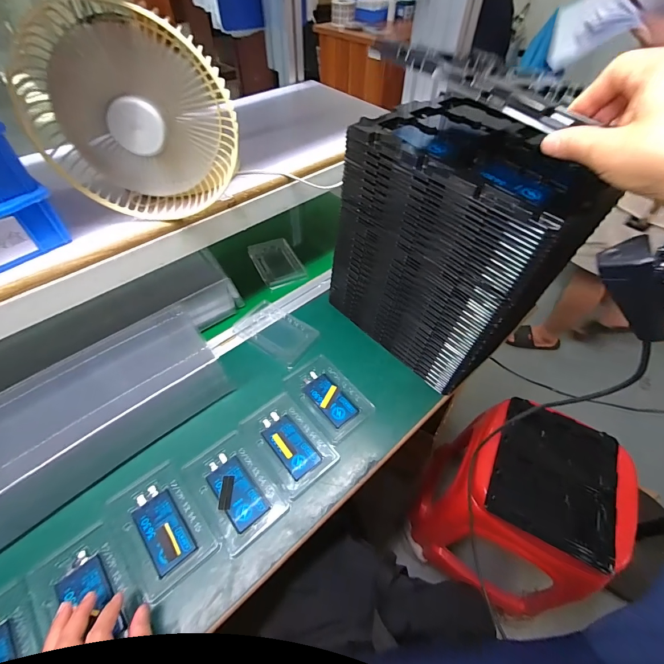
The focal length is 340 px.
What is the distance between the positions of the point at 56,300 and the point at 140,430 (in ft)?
0.601

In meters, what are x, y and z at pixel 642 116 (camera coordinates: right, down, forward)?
(0.190, -0.132, 0.210)

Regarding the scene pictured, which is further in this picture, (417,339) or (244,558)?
(417,339)

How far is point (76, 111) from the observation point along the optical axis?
1.146 feet

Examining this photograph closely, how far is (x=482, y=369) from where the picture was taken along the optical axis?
1113mm

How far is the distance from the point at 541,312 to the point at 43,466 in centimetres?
156.9

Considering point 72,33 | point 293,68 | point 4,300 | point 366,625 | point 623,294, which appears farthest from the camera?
point 293,68

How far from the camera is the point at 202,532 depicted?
0.403 m

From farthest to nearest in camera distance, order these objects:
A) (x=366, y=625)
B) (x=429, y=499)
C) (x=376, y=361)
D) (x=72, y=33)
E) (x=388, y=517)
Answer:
(x=388, y=517)
(x=429, y=499)
(x=376, y=361)
(x=366, y=625)
(x=72, y=33)

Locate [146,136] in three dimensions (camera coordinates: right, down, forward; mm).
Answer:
(-189, -199, 350)

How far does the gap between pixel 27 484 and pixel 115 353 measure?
0.171 metres

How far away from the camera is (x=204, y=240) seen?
466mm

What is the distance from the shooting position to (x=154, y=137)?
0.354 m

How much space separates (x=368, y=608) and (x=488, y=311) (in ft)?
1.307

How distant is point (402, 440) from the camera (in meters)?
0.486

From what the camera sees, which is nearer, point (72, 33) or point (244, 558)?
point (72, 33)

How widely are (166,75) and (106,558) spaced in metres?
0.522

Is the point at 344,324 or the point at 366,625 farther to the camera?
the point at 344,324

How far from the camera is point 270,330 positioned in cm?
60.1

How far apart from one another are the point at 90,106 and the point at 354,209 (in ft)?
1.027

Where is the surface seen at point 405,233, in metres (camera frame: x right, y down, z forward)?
(0.092, -0.125, 0.434)

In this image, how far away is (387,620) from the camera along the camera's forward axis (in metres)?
0.422

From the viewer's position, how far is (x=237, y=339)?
0.591m
